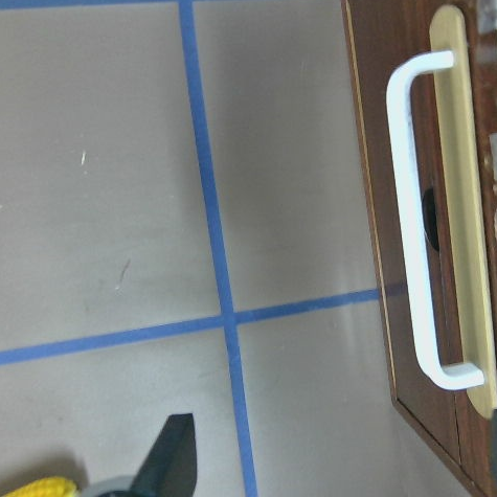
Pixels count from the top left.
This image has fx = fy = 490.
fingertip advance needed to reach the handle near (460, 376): 8.5 centimetres
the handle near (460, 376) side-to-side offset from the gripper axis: Right: 6.7 centimetres
